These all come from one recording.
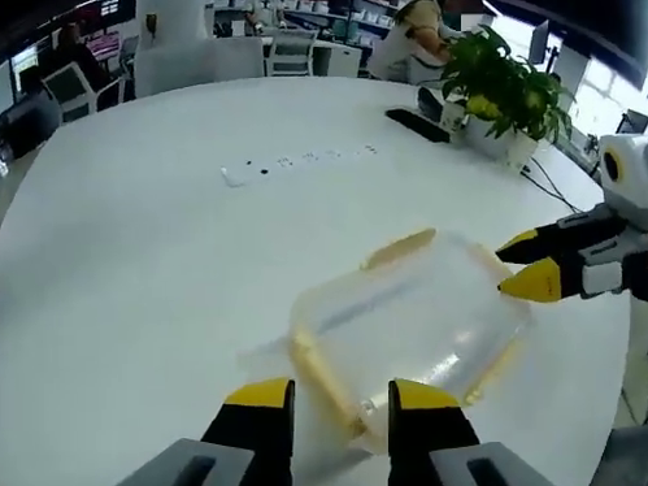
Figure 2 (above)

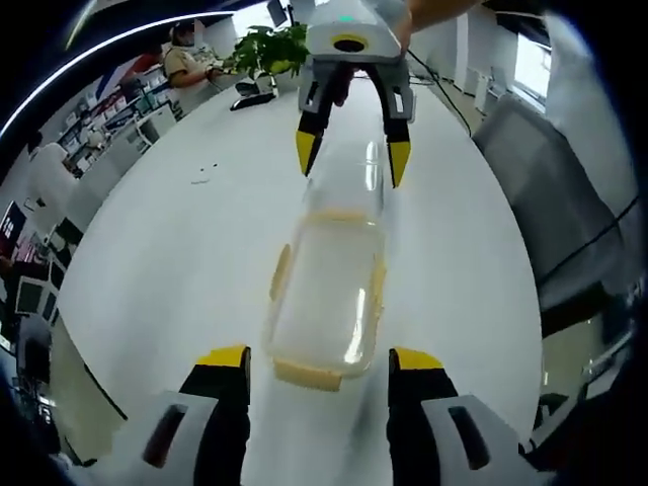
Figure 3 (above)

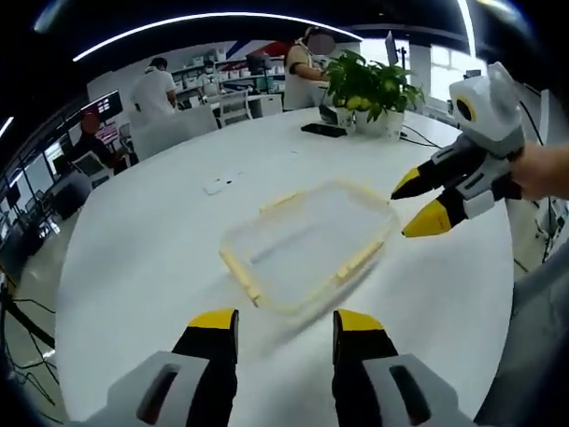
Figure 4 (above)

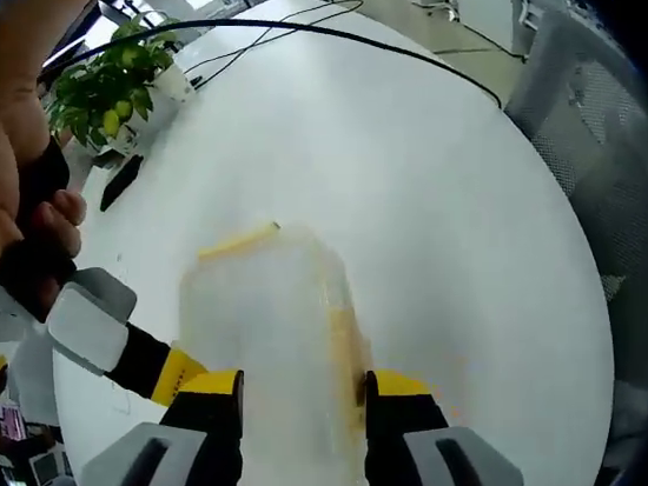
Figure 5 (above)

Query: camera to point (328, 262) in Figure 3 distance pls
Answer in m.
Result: 0.241m
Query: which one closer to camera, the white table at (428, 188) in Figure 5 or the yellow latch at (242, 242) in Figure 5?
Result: the white table
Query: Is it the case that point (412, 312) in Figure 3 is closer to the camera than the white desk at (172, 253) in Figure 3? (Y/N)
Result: Y
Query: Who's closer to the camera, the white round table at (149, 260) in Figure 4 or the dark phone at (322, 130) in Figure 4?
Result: the white round table
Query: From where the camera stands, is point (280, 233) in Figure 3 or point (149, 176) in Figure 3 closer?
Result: point (280, 233) in Figure 3
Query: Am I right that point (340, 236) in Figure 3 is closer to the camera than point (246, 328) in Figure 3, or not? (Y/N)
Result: N
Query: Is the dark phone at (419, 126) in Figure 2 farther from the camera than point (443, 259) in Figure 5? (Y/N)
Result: Y
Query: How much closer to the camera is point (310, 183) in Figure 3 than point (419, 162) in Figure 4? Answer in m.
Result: 0.149m
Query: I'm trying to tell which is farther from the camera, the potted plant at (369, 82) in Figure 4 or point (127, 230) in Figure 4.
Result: the potted plant at (369, 82) in Figure 4
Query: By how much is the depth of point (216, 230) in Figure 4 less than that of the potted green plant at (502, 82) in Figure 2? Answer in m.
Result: 0.138m
